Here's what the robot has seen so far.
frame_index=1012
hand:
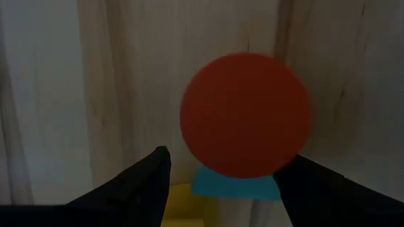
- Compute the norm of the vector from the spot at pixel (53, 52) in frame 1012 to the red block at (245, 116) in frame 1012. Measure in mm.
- The real-world distance between the spot at pixel (53, 52) in frame 1012 and the red block at (245, 116) in frame 1012 is approximately 116 millimetres.
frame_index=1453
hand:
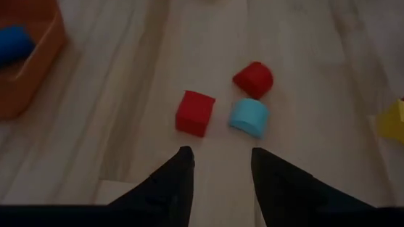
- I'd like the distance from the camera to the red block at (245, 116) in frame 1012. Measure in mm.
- From the look of it, the red block at (245, 116) in frame 1012 is 53 millimetres from the camera.
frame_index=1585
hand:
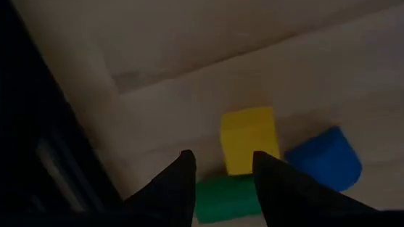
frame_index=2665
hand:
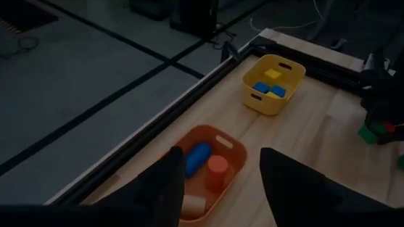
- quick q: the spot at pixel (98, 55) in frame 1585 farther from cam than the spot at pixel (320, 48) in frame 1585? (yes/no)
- yes
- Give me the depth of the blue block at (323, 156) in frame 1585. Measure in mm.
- The camera is separated from the blue block at (323, 156) in frame 1585 by 132 millimetres.
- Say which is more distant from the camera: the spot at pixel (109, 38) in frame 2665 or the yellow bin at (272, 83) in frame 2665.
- Of the spot at pixel (109, 38) in frame 2665 and the yellow bin at (272, 83) in frame 2665, the more distant from the viewpoint is the spot at pixel (109, 38) in frame 2665.
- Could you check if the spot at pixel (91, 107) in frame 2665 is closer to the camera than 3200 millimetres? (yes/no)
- yes
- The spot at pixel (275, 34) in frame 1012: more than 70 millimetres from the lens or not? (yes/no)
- yes
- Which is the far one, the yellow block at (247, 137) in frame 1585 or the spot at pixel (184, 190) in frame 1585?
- Comparing the spot at pixel (184, 190) in frame 1585 and the yellow block at (247, 137) in frame 1585, the more distant object is the yellow block at (247, 137) in frame 1585.
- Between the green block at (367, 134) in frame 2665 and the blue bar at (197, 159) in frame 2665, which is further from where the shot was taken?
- Of the blue bar at (197, 159) in frame 2665 and the green block at (367, 134) in frame 2665, the camera is farther from the green block.
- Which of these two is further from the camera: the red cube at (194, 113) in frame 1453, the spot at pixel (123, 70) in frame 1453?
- When the red cube at (194, 113) in frame 1453 and the spot at pixel (123, 70) in frame 1453 are compared by camera distance, the farther is the spot at pixel (123, 70) in frame 1453.
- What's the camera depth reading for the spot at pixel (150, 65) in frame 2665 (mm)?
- Looking through the camera, the spot at pixel (150, 65) in frame 2665 is about 2162 millimetres away.
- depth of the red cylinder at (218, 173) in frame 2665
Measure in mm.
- Looking through the camera, the red cylinder at (218, 173) in frame 2665 is about 333 millimetres away.
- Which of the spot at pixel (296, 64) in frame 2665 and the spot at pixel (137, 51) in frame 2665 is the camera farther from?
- Comparing the spot at pixel (296, 64) in frame 2665 with the spot at pixel (137, 51) in frame 2665, the object at greater depth is the spot at pixel (137, 51) in frame 2665.
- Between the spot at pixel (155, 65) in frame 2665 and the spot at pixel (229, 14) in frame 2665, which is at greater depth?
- Measured from the camera, the farther of the spot at pixel (155, 65) in frame 2665 and the spot at pixel (229, 14) in frame 2665 is the spot at pixel (229, 14) in frame 2665.
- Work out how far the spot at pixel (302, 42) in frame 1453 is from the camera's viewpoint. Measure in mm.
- The distance from the camera to the spot at pixel (302, 42) in frame 1453 is 328 millimetres.
